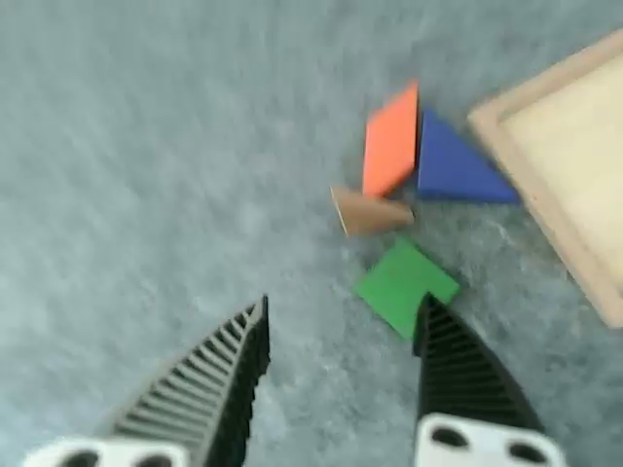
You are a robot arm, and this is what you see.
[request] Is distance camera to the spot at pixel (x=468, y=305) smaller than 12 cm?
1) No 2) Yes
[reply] 1) No
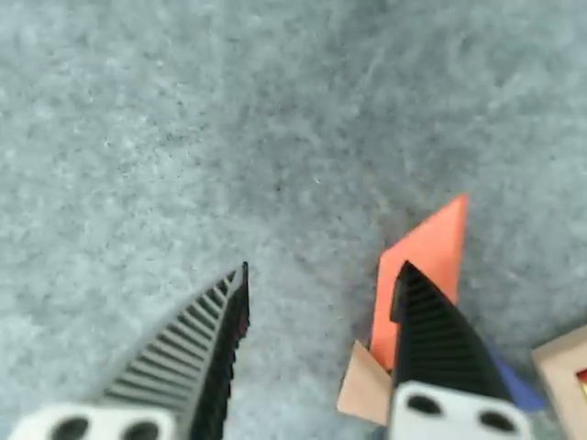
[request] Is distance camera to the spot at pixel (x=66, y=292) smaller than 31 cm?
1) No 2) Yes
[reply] 2) Yes
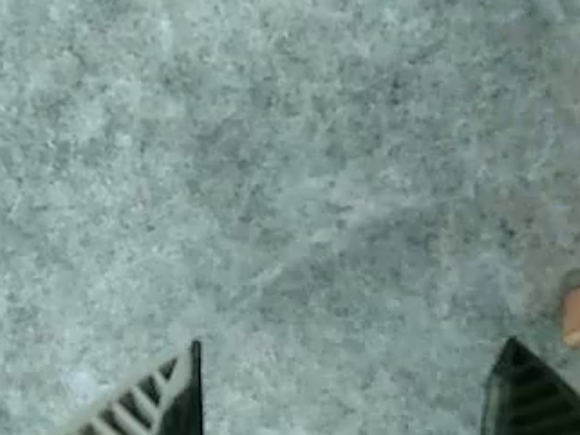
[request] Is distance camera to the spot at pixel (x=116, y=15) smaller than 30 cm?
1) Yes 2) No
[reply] 1) Yes
